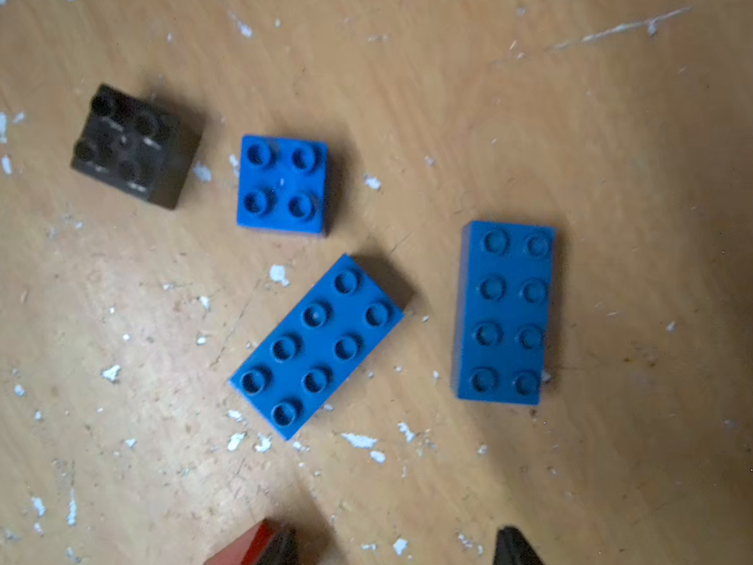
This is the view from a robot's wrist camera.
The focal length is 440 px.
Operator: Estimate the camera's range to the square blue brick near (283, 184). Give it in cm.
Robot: 16
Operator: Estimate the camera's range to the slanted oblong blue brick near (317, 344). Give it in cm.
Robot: 16
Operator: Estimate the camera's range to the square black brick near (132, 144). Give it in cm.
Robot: 16
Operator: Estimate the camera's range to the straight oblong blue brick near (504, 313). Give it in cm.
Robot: 16
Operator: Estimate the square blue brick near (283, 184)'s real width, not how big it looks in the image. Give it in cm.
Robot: 3
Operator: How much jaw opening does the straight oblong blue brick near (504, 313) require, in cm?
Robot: 3
